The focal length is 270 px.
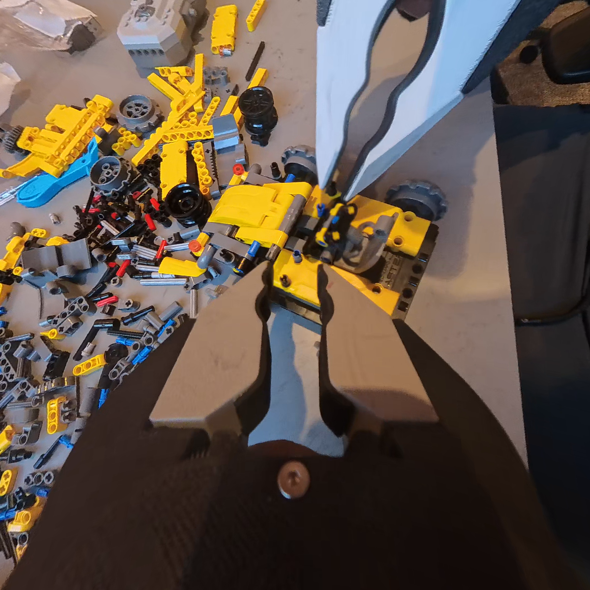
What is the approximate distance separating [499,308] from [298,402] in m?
0.143

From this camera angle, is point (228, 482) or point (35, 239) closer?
point (228, 482)

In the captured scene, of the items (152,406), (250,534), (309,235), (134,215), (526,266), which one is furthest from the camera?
(526,266)

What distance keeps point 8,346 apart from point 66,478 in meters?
0.243

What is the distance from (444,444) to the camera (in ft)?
0.195

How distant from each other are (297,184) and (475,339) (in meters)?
0.147

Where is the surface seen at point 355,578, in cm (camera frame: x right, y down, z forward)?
(0.9, 4.1, 4.0)

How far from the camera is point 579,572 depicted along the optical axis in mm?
206

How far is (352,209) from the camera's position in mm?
145

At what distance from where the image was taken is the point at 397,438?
6.1cm

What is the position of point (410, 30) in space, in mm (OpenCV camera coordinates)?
(106, -242, 244)

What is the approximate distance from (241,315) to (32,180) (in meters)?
0.301

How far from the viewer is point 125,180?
0.238 metres

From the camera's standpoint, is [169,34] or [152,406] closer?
[152,406]

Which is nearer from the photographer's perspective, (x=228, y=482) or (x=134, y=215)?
(x=228, y=482)

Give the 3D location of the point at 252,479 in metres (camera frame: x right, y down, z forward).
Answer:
(-0.008, 0.034, 0.050)

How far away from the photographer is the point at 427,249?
0.504 ft

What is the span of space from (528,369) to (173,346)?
0.297m

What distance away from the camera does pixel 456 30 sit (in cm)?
9.8

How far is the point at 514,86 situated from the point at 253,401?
4.685 ft

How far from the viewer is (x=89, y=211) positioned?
0.241 meters

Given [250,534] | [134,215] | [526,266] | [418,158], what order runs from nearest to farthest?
[250,534] < [418,158] < [134,215] < [526,266]

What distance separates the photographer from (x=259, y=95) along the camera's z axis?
0.747 ft
